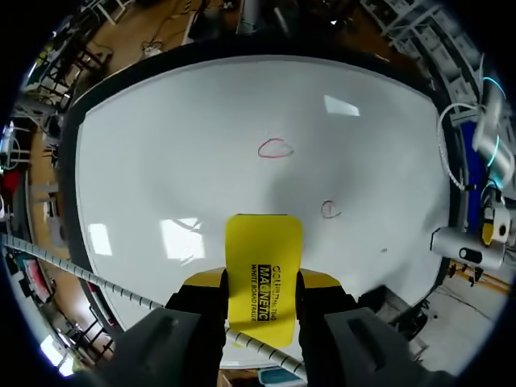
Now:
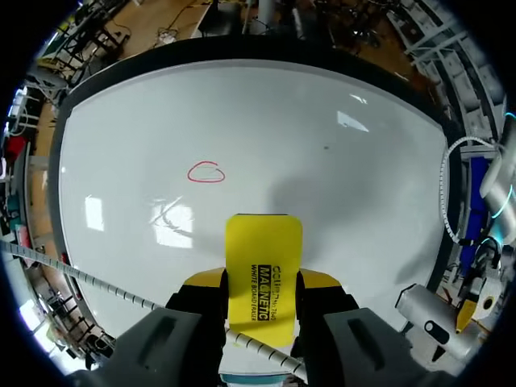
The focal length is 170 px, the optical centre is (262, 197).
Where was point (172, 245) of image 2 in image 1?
hidden
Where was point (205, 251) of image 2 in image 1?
hidden
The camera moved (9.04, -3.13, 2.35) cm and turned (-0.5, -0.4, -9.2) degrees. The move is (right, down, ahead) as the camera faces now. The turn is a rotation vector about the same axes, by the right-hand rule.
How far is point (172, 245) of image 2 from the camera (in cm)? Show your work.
Same point in image 1: hidden, so can't triangulate
Depth by eye ~ 18.6 cm
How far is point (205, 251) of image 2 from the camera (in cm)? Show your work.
Same point in image 1: hidden, so can't triangulate
Depth by eye ~ 18.9 cm
